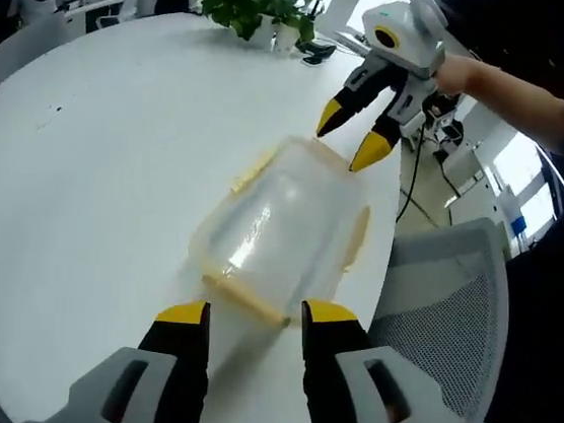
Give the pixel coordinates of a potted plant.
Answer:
(257, 2)

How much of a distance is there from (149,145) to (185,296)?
19.4cm

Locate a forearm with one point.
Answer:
[506, 93]

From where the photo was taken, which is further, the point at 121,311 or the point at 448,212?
the point at 448,212

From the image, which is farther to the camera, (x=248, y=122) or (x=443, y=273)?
(x=248, y=122)

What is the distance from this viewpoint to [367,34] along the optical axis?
0.15 metres

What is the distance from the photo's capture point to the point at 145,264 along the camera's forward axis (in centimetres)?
16.9

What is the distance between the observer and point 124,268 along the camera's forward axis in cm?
15.7

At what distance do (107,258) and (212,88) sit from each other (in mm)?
333

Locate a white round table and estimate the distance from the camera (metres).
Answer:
(89, 181), 0.175 metres

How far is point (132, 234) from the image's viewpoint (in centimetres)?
17.5

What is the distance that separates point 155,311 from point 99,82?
1.424 feet

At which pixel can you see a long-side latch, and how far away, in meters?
(356, 238), 0.285 meters

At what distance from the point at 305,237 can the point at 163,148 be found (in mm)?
211

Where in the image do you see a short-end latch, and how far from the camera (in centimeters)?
(247, 301), 19.0 centimeters

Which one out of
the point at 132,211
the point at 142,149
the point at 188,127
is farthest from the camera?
the point at 188,127

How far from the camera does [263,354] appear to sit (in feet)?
0.56

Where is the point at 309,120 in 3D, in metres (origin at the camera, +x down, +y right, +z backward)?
(-0.177, 0.057, -0.392)

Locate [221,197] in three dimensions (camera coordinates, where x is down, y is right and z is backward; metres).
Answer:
(-0.016, -0.068, -0.237)

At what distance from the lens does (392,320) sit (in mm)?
243

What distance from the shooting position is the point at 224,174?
253mm

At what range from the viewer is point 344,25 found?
11.027 feet
